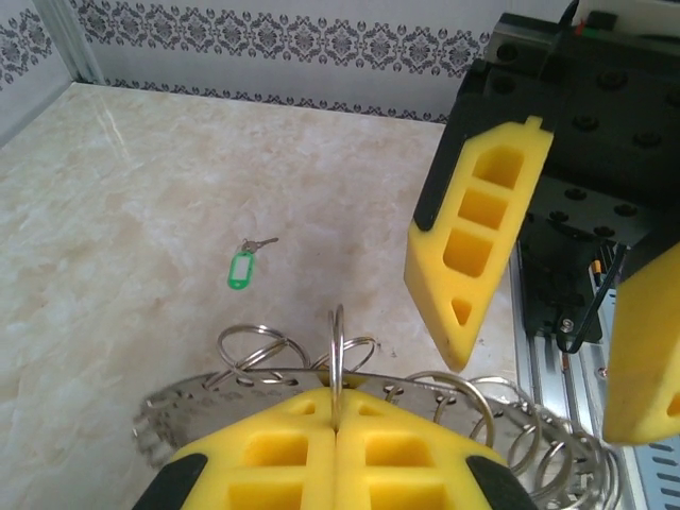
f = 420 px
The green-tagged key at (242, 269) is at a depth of 458 millimetres.
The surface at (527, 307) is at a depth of 418 millimetres.
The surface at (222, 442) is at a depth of 68 millimetres.
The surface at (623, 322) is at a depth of 123 millimetres.
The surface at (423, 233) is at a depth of 108 millimetres.
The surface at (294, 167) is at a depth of 566 millimetres.
